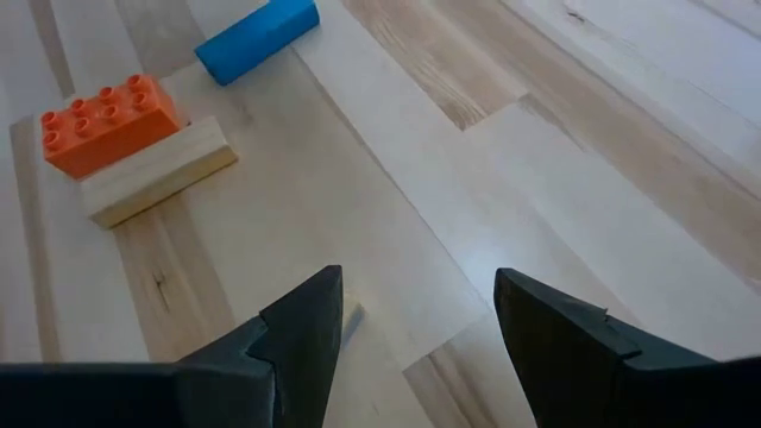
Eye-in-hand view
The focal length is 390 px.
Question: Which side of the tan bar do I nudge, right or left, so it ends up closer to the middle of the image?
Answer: left

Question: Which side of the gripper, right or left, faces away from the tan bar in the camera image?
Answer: right

